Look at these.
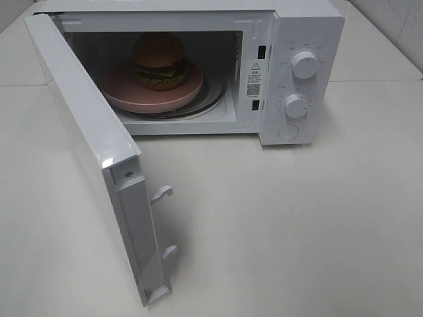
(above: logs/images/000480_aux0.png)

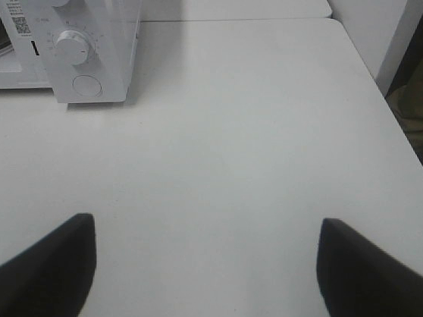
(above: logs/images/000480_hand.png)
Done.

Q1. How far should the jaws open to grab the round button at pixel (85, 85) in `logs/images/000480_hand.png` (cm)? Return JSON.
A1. {"estimate_cm": 3.5}

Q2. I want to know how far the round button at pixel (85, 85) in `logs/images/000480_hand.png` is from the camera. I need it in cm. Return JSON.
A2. {"estimate_cm": 49.6}

